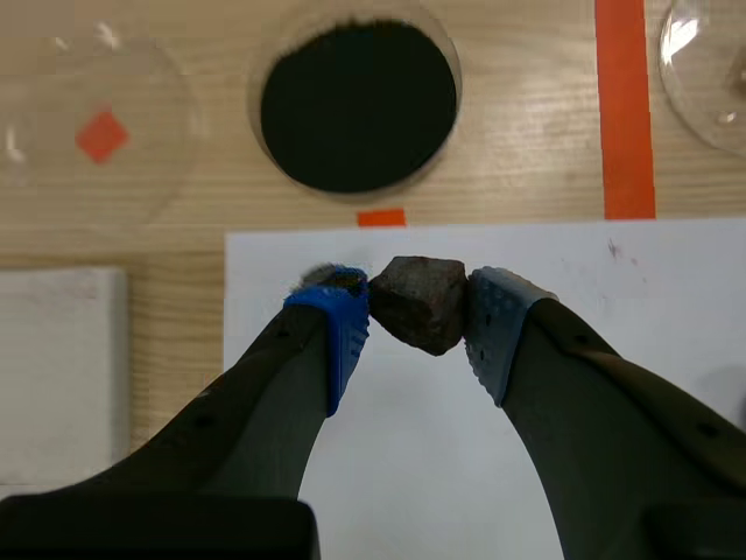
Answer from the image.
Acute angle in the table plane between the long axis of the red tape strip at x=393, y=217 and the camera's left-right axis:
0 deg
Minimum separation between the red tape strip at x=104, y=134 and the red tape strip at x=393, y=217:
0.111 m
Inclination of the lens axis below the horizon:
83 deg
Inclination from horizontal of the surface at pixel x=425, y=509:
1 deg
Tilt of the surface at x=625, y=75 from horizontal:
0 deg
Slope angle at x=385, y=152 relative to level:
1 deg
